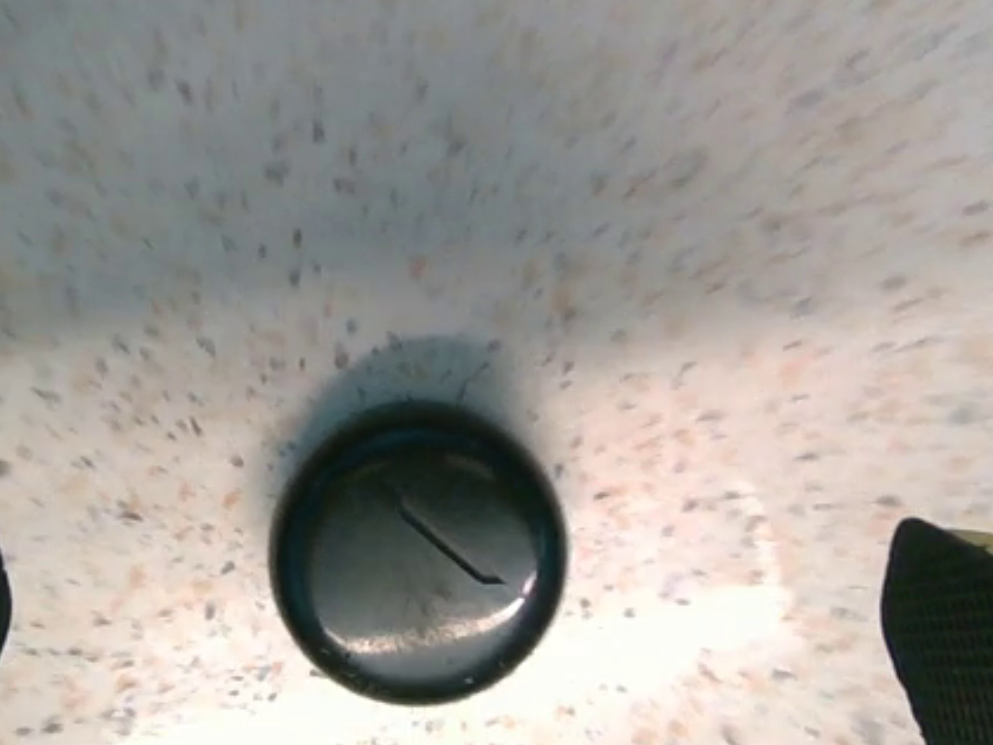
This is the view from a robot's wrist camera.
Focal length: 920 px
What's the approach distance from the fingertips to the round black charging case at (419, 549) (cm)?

4.1 centimeters forward.

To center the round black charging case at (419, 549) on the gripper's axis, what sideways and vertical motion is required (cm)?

0.4 centimeters left and 3.9 centimeters down.

